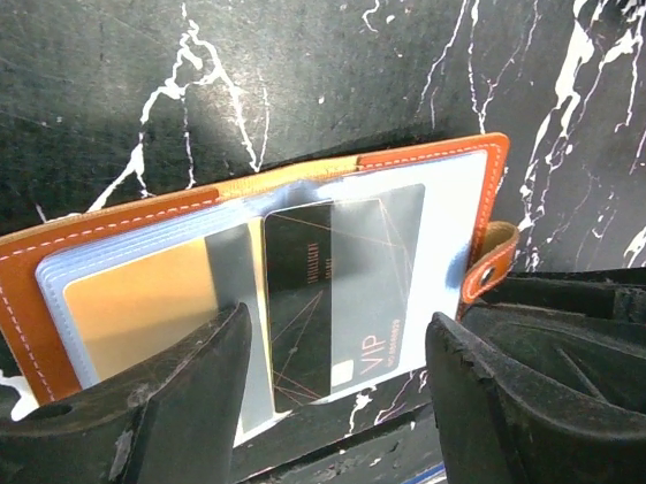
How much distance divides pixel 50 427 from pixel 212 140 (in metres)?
0.084

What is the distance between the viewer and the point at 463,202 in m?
0.171

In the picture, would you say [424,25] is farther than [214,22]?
Yes

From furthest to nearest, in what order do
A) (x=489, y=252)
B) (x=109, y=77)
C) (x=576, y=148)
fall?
(x=576, y=148)
(x=489, y=252)
(x=109, y=77)

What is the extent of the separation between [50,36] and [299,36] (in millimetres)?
57

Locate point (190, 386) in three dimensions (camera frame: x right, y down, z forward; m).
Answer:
(-0.025, 0.028, 0.095)

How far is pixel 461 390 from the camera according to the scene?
0.339 feet

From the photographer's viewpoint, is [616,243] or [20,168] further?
[616,243]

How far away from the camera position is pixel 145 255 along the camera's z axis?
0.405ft

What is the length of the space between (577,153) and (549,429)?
0.651 feet

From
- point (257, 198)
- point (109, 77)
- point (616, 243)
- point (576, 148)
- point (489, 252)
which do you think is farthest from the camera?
point (616, 243)

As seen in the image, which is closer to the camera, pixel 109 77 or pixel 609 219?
pixel 109 77

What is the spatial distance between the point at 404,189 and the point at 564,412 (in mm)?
94

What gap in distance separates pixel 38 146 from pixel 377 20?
0.297ft

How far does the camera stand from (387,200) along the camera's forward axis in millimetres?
153

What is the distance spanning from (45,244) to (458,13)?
130mm

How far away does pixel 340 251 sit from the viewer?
6.03 inches

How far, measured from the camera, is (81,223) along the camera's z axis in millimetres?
116

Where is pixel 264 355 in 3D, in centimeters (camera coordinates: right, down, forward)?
(-1.9, 3.7, 16.1)

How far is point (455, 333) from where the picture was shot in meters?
0.116

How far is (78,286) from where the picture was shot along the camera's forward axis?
0.118 metres

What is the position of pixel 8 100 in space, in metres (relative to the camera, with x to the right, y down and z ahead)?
(-0.063, -0.028, 0.102)

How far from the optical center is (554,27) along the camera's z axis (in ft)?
0.576
